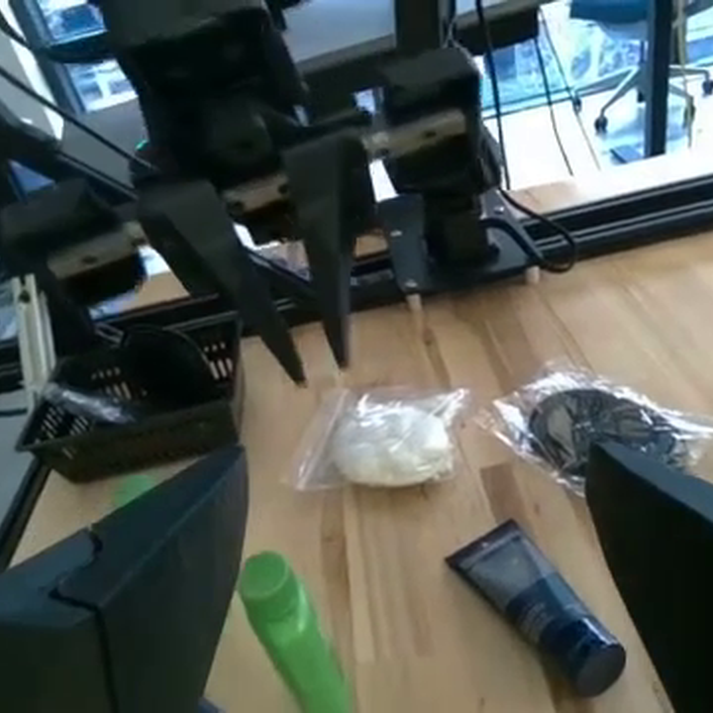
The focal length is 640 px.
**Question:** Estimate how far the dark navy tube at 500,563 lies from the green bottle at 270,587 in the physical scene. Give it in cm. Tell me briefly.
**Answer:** roughly 13.7 cm

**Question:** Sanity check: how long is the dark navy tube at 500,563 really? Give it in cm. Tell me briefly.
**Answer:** 9.8 cm or so.

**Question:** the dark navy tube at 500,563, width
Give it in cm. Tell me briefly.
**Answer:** Somewhere near 3.1 cm.

